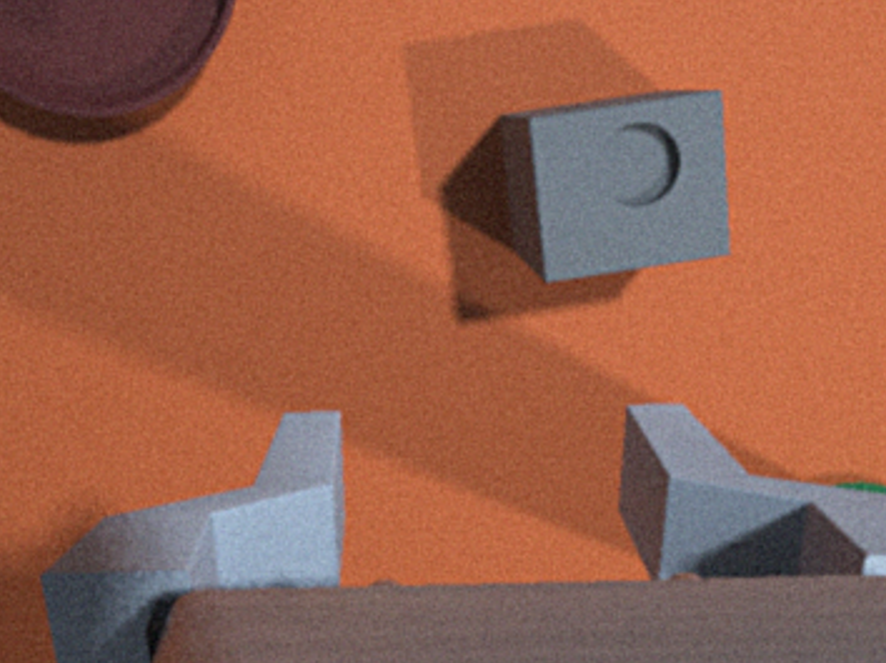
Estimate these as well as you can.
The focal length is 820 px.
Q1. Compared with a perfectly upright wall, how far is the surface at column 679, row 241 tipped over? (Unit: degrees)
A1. 90

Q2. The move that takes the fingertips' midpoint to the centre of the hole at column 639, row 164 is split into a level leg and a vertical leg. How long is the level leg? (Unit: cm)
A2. 9

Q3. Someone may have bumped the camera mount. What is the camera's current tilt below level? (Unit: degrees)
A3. 72

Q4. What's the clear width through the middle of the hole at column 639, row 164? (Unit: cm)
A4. 3

